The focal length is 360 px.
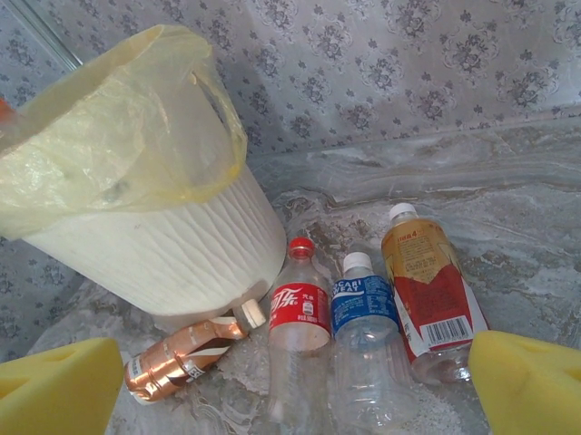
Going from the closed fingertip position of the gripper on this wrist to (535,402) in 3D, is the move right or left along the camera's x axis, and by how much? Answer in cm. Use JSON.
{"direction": "right", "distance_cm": 4.8}

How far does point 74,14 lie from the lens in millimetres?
649

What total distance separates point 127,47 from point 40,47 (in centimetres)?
40.7

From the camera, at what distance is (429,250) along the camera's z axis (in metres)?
0.32

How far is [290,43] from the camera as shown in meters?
0.53

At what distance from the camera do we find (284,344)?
35.5 centimetres

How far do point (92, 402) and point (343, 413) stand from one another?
289 millimetres

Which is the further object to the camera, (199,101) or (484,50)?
(484,50)

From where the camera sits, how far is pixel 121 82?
0.873 feet

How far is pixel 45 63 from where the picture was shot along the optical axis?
2.294 ft

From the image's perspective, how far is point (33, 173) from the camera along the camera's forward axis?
0.26 m

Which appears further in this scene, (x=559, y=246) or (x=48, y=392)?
(x=559, y=246)

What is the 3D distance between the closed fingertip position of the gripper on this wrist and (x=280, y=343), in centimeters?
27.7

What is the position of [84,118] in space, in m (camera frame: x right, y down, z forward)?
(-0.151, -0.073, 0.256)

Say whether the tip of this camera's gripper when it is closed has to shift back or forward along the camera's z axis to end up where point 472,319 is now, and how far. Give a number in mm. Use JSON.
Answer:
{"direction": "forward", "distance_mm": 171}

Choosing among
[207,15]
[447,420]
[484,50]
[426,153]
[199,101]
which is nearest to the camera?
[447,420]

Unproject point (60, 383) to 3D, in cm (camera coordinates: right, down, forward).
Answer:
(-4.7, 3.3, 7.1)

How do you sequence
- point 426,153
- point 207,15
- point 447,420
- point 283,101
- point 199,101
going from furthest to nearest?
point 283,101 > point 207,15 > point 426,153 > point 199,101 > point 447,420

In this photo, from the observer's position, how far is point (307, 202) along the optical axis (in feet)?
1.80

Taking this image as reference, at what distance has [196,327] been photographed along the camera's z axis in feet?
1.34

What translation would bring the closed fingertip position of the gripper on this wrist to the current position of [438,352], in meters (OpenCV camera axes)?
(0.110, 0.066, 0.172)

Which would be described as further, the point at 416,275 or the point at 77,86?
the point at 77,86

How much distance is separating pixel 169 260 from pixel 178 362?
0.12m

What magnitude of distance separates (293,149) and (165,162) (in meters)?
0.44

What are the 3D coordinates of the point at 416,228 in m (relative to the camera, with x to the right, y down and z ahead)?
(0.121, 0.011, 0.344)

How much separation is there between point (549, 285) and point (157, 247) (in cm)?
36.4

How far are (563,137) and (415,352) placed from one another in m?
0.34
